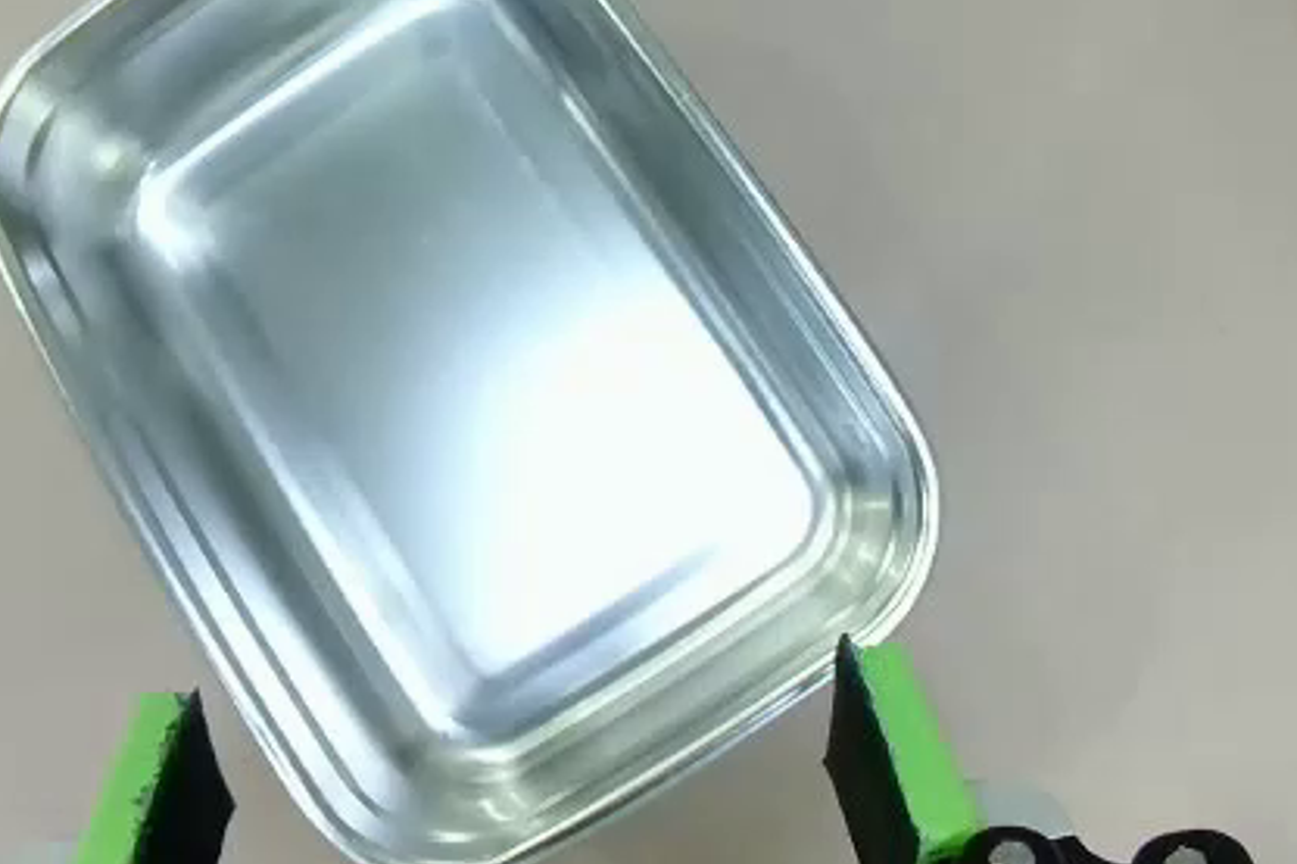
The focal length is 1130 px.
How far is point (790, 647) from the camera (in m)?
0.206
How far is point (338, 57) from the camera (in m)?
0.263
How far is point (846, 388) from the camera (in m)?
0.202
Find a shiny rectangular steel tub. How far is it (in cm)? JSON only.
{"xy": [512, 466], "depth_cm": 24.6}
